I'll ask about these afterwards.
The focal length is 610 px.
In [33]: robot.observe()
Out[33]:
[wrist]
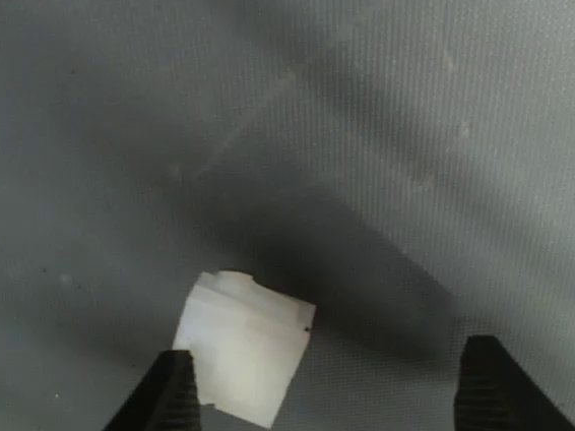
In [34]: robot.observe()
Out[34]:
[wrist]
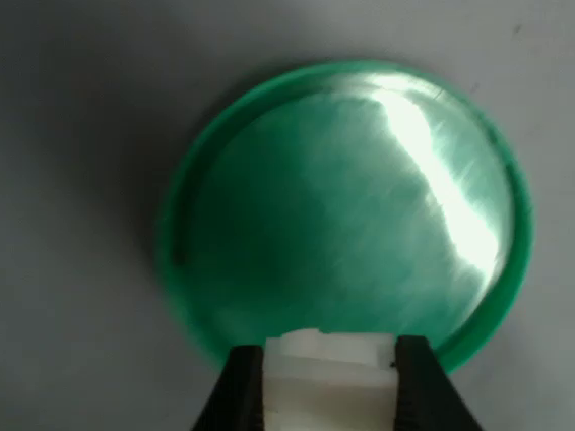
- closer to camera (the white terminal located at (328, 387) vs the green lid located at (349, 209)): The white terminal
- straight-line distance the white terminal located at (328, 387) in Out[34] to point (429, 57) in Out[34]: 7.4 centimeters
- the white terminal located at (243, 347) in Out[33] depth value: 11.8 centimeters
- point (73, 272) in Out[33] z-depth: 12.6 centimeters
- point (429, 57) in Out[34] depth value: 13.4 centimeters
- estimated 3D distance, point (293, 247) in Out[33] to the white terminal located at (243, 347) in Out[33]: 2.1 centimeters
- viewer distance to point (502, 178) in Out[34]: 14.2 centimeters
